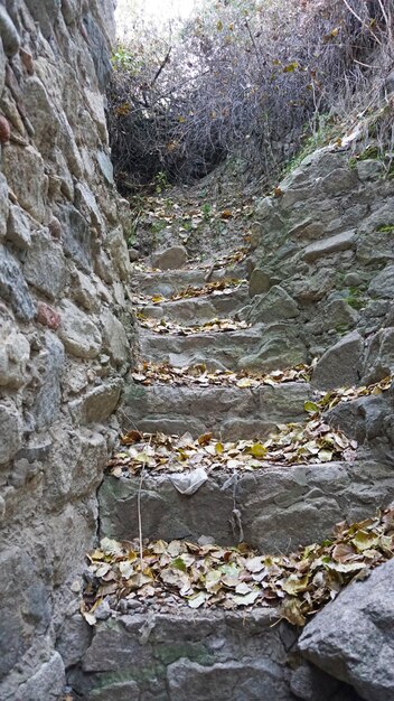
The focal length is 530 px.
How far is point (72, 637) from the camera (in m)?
1.712
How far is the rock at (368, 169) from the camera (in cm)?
363.3
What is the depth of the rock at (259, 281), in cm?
384.6
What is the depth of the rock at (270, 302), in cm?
359.2
